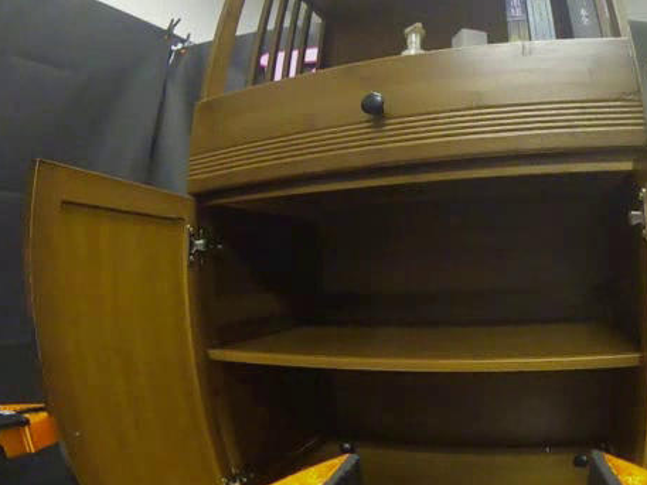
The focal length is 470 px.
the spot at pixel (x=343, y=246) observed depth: 35 in.
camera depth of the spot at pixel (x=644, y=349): 14 in.
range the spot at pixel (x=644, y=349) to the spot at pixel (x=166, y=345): 21 in.
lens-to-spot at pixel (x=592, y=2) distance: 20 in.
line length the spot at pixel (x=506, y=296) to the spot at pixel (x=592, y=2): 23 in.
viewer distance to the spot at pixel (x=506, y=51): 17 in.
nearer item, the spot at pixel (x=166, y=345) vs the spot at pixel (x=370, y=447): The spot at pixel (x=166, y=345).
